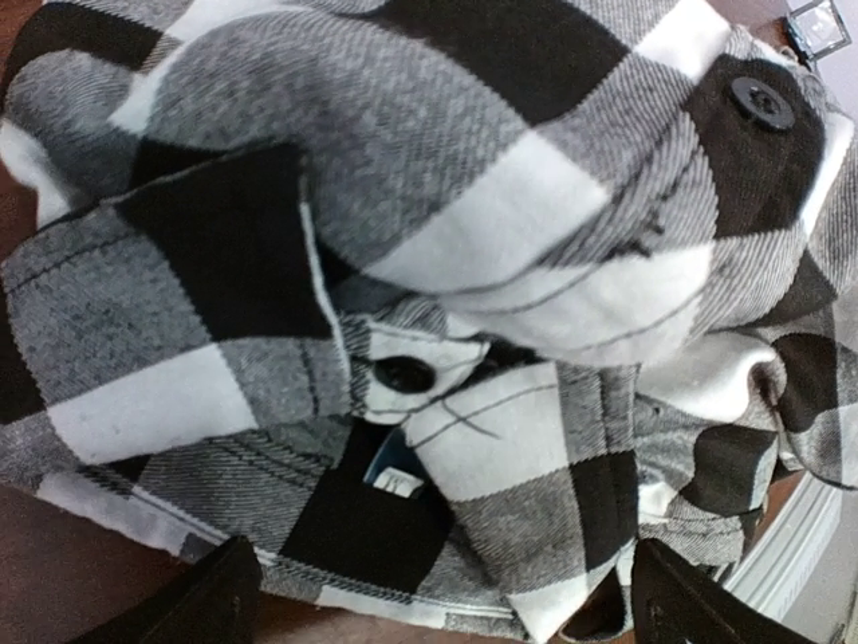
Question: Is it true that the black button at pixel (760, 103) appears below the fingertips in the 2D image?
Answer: No

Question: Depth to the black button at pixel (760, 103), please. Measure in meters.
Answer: 0.053 meters

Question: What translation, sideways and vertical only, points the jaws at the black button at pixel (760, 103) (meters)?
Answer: Right by 0.049 meters and up by 0.098 meters

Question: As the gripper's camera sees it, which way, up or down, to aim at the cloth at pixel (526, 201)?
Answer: Up

